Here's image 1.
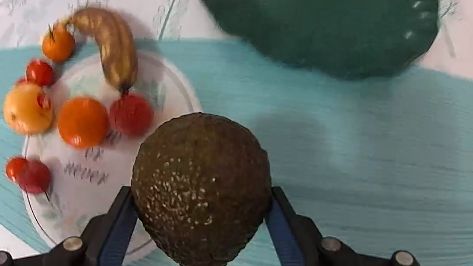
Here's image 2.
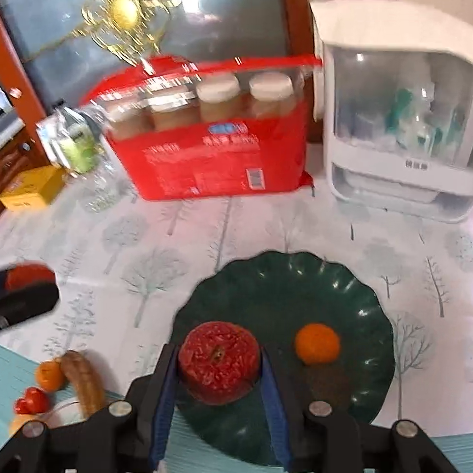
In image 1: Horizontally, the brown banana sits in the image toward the left.
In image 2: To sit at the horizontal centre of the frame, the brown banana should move right.
